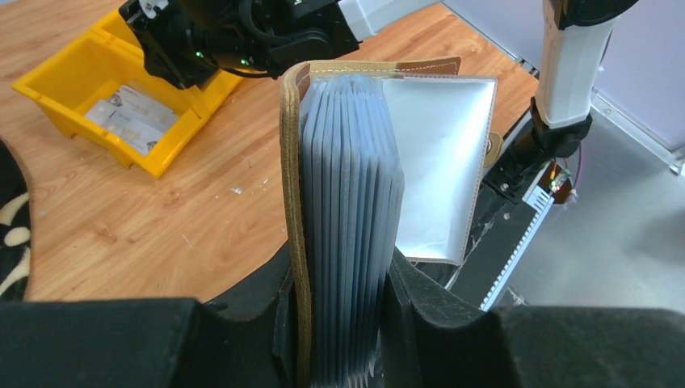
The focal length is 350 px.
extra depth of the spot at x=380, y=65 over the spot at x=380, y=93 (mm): 24
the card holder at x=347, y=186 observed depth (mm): 72
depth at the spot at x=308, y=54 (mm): 317
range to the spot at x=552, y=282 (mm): 534
